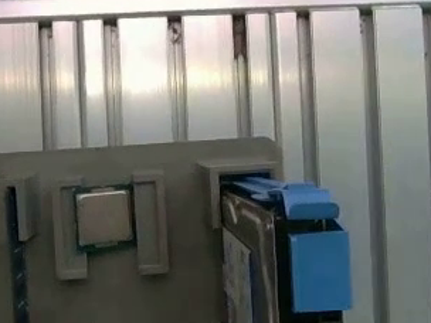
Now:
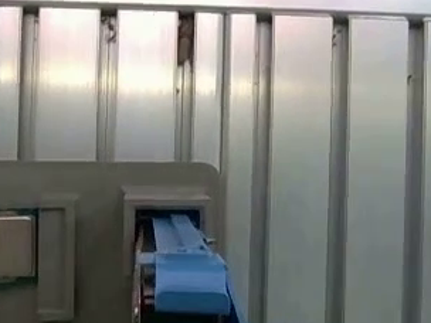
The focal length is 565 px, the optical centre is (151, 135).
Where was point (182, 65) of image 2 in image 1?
[237, 58]
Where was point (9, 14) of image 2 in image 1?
[92, 26]
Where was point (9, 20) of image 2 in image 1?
[92, 31]
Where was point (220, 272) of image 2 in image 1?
[325, 193]
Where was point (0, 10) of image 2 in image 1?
[85, 23]
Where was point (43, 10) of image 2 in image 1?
[120, 21]
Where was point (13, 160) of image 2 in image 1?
[106, 147]
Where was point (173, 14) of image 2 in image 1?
[228, 17]
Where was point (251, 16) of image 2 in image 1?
[292, 13]
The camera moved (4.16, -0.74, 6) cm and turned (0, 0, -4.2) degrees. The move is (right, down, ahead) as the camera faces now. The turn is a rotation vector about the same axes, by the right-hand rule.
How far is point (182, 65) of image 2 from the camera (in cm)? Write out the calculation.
Same point in image 1: (237, 58)
Lens distortion: small
Without the rotation = (237, 58) rotated by (0, 0, 4.2) degrees = (242, 65)
Disparity in x = 242 − 182 = 60 px
Pixels from centre = 242 − 151 = 91 px
Depth = (focal length × move right − pixels from centre × move ahead) ÷ disparity = (565 × 4.16 − 91 × 6) ÷ 60 = (2350.4 − 546) ÷ 60 = 1804.4 ÷ 60 = 30.1 cm
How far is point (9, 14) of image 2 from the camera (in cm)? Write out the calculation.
Same point in image 1: (92, 26)
Lens distortion: small
Without the rotation = (92, 26) rotated by (0, 0, 4.2) degrees = (100, 22)
Disparity in x = 100 − 9 = 91 px
Pixels from centre = 100 − 151 = -51 px
Depth = (focal length × move right − pixels from centre × move ahead) ÷ disparity = (565 × 4.16 − (-51) × 6) ÷ 91 = (2350.4 − (-306)) ÷ 91 = 2656.4 ÷ 91 = 29.2 cm
